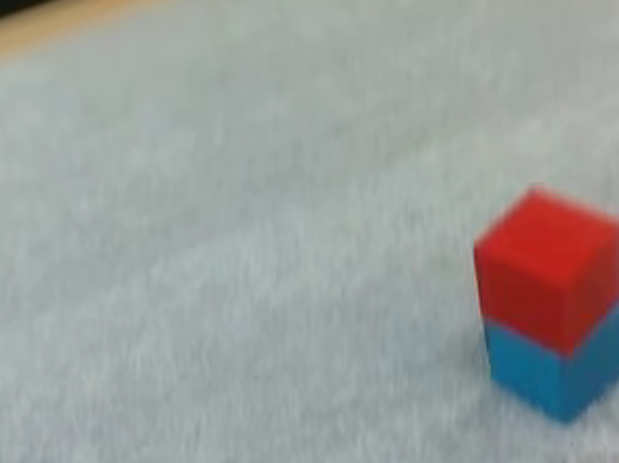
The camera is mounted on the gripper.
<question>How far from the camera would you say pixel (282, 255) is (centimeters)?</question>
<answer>58.8 cm from the camera.</answer>
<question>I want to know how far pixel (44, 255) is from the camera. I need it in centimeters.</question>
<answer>It's about 62.1 cm away.</answer>
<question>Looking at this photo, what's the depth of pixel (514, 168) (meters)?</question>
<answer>Its depth is about 0.604 m.</answer>
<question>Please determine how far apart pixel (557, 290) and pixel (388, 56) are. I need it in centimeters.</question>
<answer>Just about 29.2 cm.</answer>
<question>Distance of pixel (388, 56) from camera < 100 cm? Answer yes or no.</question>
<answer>Yes.</answer>
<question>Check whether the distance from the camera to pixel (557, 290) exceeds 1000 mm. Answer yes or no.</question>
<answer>No.</answer>
